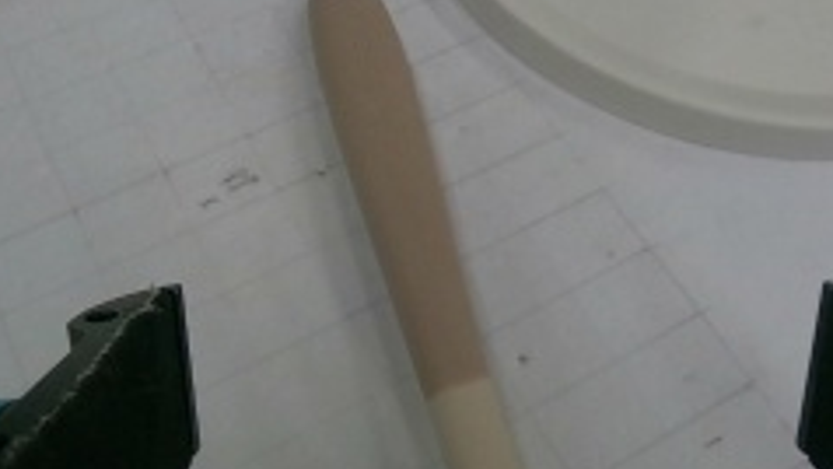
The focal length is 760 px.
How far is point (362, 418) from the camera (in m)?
0.17
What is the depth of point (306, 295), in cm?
17.8
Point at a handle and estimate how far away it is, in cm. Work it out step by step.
Position in the image: (428, 278)
Opposite edges: (411, 352), (481, 331)
Apparent size = √((481 - 411)² + (352 - 331)²) = 73 px
True size ≈ 1.6 cm
Distance from the camera = focal length × true size / apparent size = 760 × 1.6 / 73 = 16.7 cm
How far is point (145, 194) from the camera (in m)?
0.19
